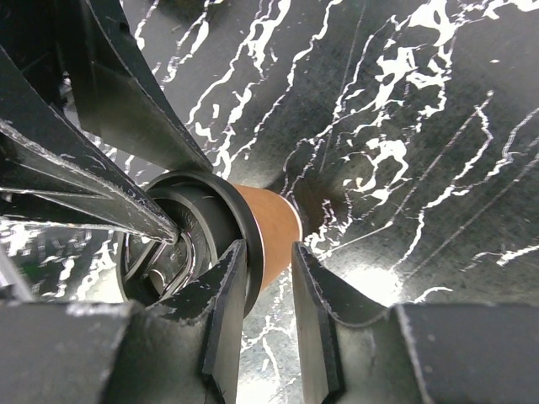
Do you need to move left to be aligned with the lid at [198, 219]?
A: No
B: Yes
B: Yes
Am I, at my fingertips, closer than 6 centimetres to the cup at [274, 228]?
A: No
B: Yes
B: Yes
